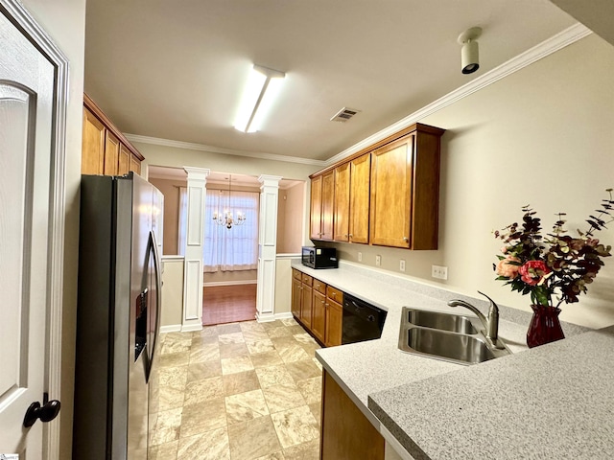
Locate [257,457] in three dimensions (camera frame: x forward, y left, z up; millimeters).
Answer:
(1646, 314, -1449)

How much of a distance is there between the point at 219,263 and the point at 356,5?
5927 millimetres

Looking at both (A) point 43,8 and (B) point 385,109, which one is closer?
(A) point 43,8

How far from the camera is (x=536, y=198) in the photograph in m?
1.62

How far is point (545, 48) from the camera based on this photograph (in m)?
1.55

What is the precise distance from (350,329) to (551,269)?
65.7 inches

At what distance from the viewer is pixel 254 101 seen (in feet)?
7.54

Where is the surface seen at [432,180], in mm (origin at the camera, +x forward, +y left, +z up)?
(2244, -1086, 429)

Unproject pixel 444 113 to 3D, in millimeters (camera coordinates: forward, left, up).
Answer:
(2248, -1196, 1013)

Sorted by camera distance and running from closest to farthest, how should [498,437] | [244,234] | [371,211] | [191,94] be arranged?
[498,437], [191,94], [371,211], [244,234]

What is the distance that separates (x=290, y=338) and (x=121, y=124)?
10.7 ft

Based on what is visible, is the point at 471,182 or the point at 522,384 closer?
the point at 522,384

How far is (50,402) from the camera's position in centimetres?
77

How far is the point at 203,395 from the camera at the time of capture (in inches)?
87.8

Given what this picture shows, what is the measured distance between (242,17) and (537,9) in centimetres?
152

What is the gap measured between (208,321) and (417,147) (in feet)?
12.1

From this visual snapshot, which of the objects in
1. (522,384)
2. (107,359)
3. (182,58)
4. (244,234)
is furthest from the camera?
(244,234)

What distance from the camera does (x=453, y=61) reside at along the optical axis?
1728mm

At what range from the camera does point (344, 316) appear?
8.57 feet

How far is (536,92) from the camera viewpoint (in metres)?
1.63

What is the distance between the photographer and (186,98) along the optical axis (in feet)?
7.54

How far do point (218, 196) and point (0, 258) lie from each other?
5.78m
